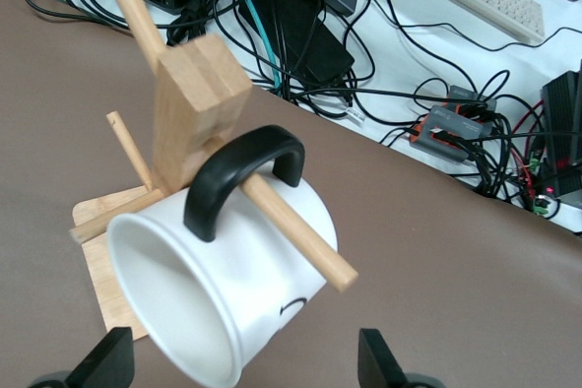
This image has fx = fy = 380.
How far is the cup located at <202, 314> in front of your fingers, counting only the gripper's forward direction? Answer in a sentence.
The approach-axis offset between the TCP and the cup located at <202, 314> is 0.052 m.
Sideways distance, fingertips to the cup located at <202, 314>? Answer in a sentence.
Centering the tool tip on the cup located at <202, 314> calls for a sideways translation of 0.028 m to the left.
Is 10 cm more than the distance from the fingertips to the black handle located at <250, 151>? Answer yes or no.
yes
